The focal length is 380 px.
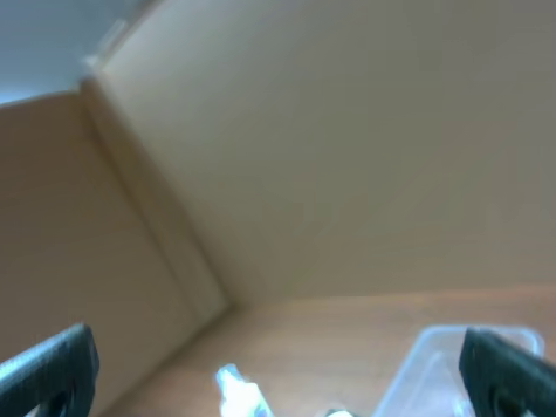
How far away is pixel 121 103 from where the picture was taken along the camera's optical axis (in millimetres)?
910

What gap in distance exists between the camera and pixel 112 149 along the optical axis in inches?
36.37

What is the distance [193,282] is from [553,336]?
77.4cm

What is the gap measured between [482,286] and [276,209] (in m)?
0.386

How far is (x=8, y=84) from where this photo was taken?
2.696 feet

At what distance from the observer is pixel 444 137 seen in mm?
502

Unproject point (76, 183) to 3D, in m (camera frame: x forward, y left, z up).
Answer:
(0.860, 0.450, 0.056)

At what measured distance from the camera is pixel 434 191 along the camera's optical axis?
54.4cm

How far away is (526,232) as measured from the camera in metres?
0.494

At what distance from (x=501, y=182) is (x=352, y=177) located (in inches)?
8.52

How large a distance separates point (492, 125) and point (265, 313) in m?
0.608

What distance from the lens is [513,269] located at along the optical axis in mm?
526

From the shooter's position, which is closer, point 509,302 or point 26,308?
point 509,302

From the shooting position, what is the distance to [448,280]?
1.961 ft

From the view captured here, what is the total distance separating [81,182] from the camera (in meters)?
0.867

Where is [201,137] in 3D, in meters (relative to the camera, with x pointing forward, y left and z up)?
(0.792, 0.157, 0.147)

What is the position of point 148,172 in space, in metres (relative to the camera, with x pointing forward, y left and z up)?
(0.975, 0.330, 0.091)

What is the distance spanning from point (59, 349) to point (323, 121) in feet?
1.837

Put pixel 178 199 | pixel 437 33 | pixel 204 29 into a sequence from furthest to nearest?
1. pixel 178 199
2. pixel 204 29
3. pixel 437 33

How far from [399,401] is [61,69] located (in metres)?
0.938

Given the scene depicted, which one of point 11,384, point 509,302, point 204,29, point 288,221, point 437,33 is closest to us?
point 11,384

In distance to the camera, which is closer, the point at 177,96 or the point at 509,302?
the point at 509,302

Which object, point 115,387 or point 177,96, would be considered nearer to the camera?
point 177,96
